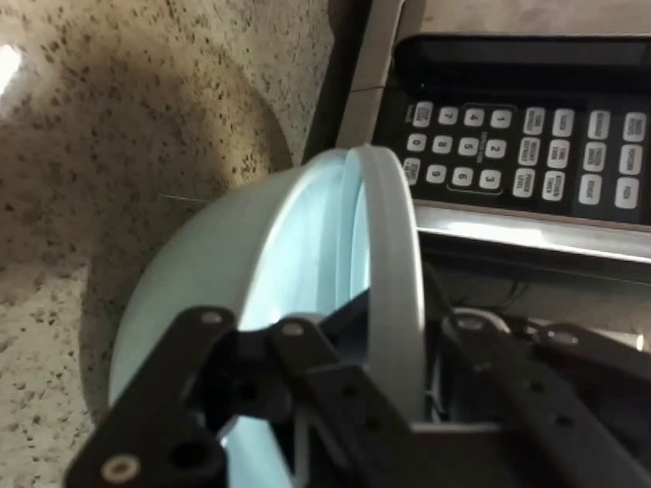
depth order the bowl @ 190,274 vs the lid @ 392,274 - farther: the bowl
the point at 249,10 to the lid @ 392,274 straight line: 8 inches
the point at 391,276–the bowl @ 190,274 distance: 3 inches
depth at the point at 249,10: 11 inches
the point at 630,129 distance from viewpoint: 12 inches
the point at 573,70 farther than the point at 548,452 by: 9 inches
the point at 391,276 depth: 5 inches
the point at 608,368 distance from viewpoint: 5 inches
